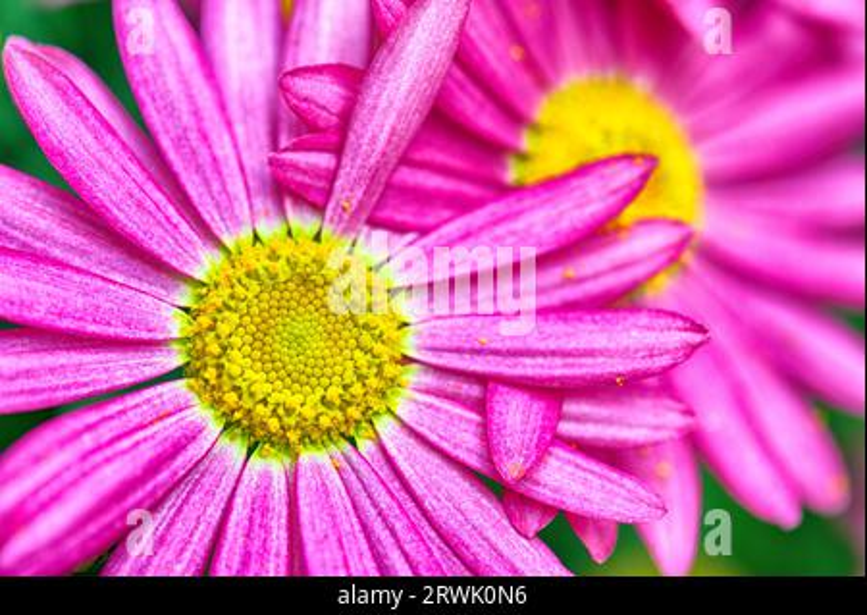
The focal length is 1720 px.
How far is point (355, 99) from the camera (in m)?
0.120
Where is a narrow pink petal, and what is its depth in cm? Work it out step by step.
Position in the image: (559, 346)
Endpoints: (409, 349), (706, 338)
Size in pixels = sqrt((706 - 409)**2 + (349 - 338)**2) = 297 px
True size ~ 2.1 cm
Depth = focal length * true size / size in pixels = 1720 * 2.1 / 297 = 12.2 cm
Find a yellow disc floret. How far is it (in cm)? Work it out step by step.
Position in the image: (295, 344)
Endpoints: (193, 303), (401, 386)
Size in pixels = sqrt((401 - 193)**2 + (386 - 303)**2) = 224 px
True size ~ 1.6 cm
Depth = focal length * true size / size in pixels = 1720 * 1.6 / 224 = 12.3 cm
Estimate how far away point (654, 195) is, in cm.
14.2
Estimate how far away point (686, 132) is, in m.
0.148
